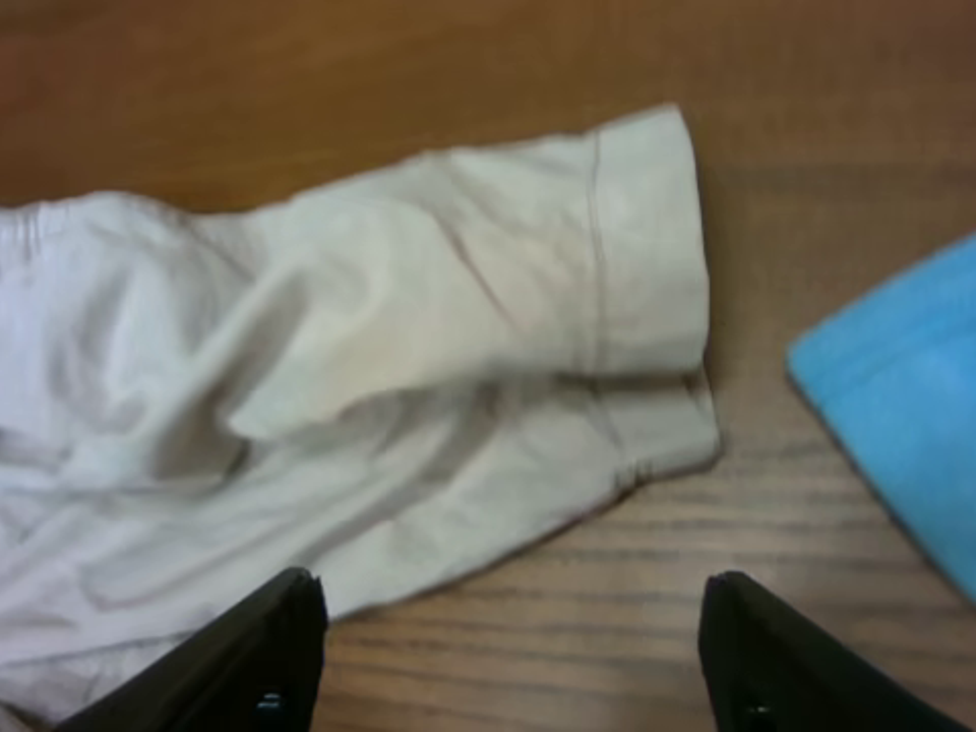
* **L/R of the cloth at x=342, y=383 w.r.t. gripper:** left
* **end effector to the cloth at x=342, y=383 axial:** 0.111 metres
